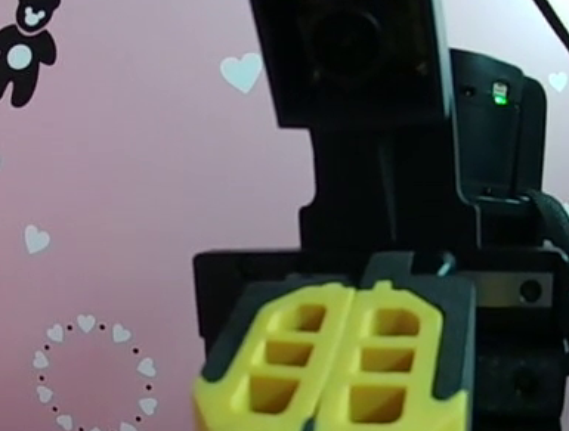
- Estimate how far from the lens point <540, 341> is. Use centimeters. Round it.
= 15
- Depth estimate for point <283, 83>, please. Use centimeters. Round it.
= 14
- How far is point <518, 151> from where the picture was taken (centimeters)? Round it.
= 22
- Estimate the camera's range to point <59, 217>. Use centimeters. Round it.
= 71
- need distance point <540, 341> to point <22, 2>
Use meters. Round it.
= 0.72
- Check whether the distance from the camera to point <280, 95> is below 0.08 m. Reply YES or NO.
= NO
